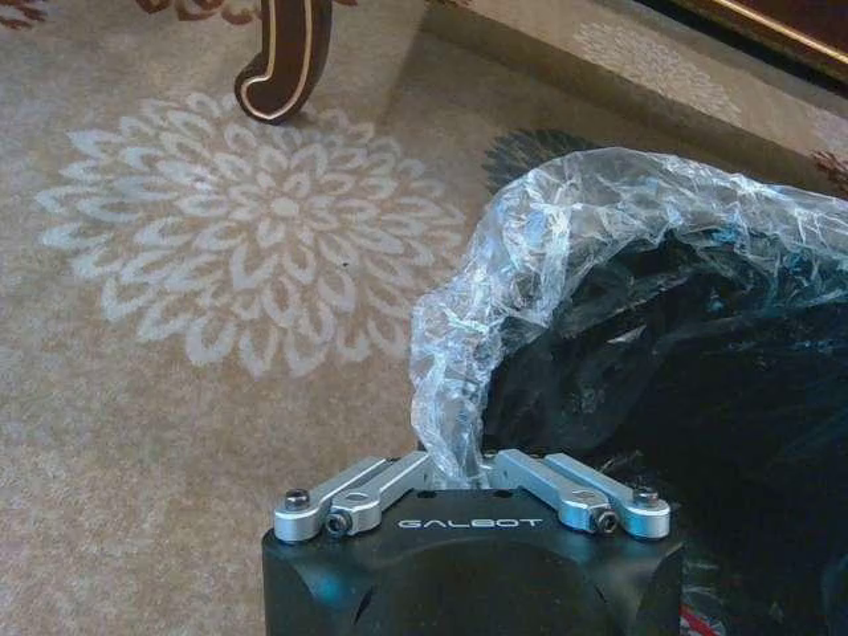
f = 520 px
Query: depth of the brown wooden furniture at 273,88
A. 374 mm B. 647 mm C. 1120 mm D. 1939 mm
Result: B. 647 mm
